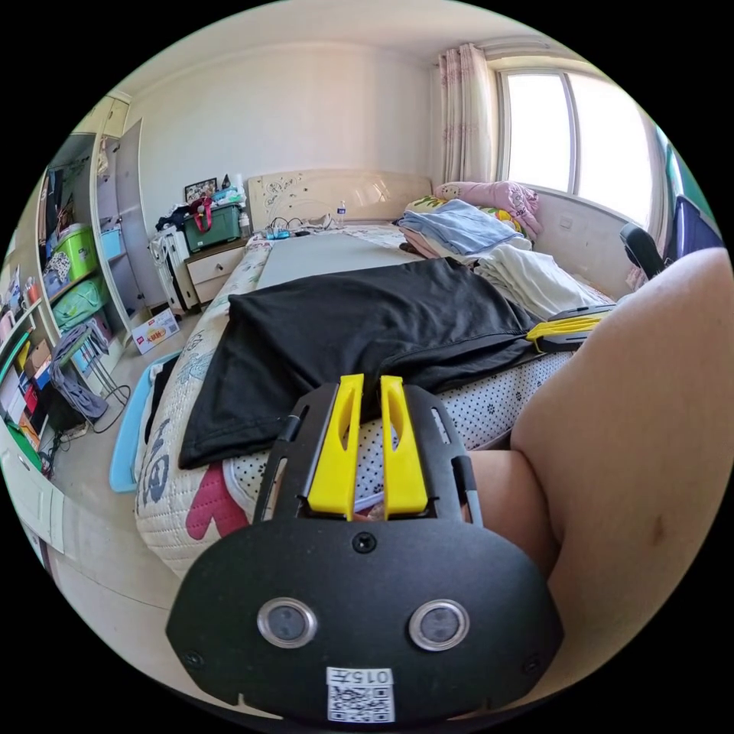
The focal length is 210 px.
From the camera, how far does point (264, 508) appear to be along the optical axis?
0.057 m

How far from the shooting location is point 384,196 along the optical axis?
213.5cm

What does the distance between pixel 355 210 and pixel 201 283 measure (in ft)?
6.179

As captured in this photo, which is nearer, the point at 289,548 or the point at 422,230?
the point at 289,548

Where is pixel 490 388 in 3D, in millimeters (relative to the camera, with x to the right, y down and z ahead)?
(151, 18, 242)

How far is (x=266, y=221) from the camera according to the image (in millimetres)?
1828

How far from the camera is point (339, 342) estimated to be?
0.272 m

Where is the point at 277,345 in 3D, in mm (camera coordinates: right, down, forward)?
(-117, -36, 256)

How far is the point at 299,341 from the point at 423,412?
21.9 centimetres

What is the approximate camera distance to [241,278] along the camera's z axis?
699mm

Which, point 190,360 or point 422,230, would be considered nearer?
point 190,360

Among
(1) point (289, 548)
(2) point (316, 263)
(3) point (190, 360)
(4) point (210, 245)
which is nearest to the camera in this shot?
(1) point (289, 548)

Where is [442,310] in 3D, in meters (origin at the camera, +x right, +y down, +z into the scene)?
(0.127, -0.111, 0.350)

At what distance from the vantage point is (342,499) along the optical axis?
6.1cm

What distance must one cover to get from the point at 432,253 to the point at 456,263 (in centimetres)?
22.0

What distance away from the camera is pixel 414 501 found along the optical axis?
6.1 cm

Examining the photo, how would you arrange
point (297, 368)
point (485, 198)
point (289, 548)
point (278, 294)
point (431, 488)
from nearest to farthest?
point (289, 548), point (431, 488), point (297, 368), point (278, 294), point (485, 198)

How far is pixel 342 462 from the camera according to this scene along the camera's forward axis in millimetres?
73

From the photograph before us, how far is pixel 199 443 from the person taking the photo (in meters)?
0.162

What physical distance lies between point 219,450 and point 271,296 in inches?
12.65

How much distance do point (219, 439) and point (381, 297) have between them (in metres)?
0.324

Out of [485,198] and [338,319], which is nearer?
[338,319]

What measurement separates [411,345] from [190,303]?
2.416m
